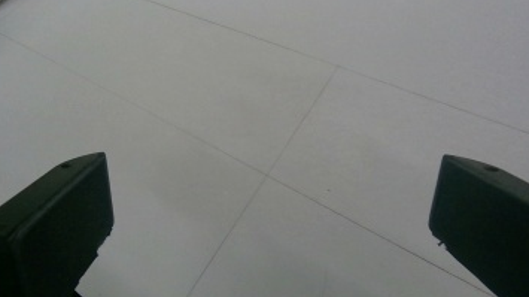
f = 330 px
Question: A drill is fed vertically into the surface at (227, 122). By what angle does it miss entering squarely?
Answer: 0°

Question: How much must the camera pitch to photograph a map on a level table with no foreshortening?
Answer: 28°

